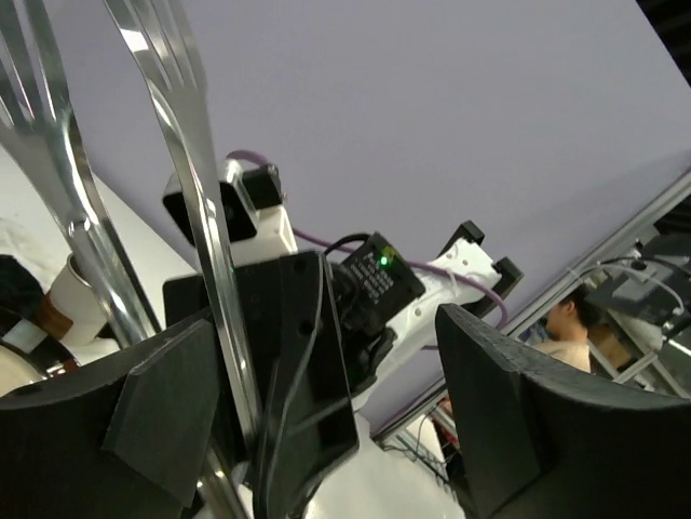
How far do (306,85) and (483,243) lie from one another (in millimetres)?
460

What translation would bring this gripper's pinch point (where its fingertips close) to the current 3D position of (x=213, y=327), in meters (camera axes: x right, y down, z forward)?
(-0.037, 0.003, -0.017)

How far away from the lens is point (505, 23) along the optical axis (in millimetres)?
755

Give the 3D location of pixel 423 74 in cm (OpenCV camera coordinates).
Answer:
(13.9, -35.4, 77.7)

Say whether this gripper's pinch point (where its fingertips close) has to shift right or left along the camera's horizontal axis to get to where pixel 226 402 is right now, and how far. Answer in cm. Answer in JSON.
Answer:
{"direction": "left", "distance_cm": 4.0}

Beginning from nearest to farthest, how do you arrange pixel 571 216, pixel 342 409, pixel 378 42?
1. pixel 342 409
2. pixel 378 42
3. pixel 571 216

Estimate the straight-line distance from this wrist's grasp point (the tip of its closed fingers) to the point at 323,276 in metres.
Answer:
0.069

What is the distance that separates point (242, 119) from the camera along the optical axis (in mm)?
800

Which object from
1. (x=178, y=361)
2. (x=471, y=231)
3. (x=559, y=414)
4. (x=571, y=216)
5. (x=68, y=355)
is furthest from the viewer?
(x=571, y=216)

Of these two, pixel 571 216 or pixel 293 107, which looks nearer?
pixel 293 107

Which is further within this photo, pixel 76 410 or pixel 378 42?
pixel 378 42

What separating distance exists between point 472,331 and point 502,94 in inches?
31.33

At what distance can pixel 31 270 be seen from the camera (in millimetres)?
494

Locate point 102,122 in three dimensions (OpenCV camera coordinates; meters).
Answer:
(-0.472, -0.273, 0.801)

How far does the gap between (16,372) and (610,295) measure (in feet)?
3.289

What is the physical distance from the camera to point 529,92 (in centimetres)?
78.3

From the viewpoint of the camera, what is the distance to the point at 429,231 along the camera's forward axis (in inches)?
33.38

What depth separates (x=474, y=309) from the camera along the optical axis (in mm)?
504

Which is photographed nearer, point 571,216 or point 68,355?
point 68,355

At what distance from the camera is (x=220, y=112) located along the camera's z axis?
0.798 metres

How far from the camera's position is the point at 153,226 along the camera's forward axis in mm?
846

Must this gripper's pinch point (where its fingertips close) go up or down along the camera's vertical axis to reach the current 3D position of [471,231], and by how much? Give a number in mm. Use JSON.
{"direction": "up", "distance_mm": 56}

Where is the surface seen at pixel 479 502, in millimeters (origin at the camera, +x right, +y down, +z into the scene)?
(33, 59, 104)

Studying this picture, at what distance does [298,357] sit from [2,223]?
521mm

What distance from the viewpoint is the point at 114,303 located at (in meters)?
0.139

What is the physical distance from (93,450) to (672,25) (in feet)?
10.495
